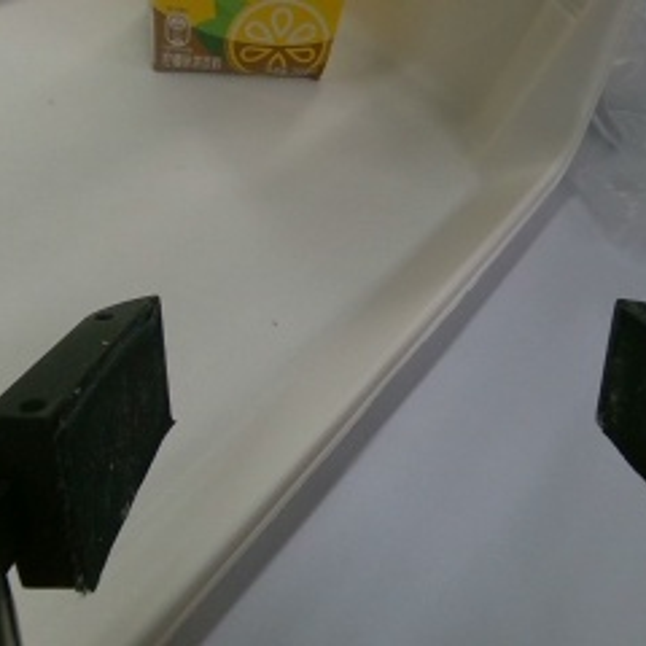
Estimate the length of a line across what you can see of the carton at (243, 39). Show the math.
Physical size ≈ 6.3 cm
Edge pixels: (154, 39), (332, 39)
Apparent size = 332 - 154 = 178 px
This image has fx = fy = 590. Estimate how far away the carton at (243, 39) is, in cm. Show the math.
Distance from the camera = focal length × physical size / apparent size = 590 × 6.3 / 178 = 20.9 cm
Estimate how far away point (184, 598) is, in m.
0.132
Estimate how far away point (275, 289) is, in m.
0.175
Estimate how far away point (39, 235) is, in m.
0.169
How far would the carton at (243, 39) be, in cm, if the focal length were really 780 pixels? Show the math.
Distance from the camera = focal length × physical size / apparent size = 780 × 6.3 / 178 = 27.6 cm
